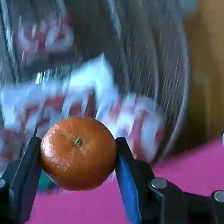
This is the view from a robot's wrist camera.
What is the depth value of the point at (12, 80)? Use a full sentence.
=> Along the camera's viewing axis, the point at (12, 80) is 1036 mm out.
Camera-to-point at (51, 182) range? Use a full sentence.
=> The photo places the point at (51, 182) at a depth of 624 mm.
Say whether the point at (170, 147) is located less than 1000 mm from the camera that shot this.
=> Yes.
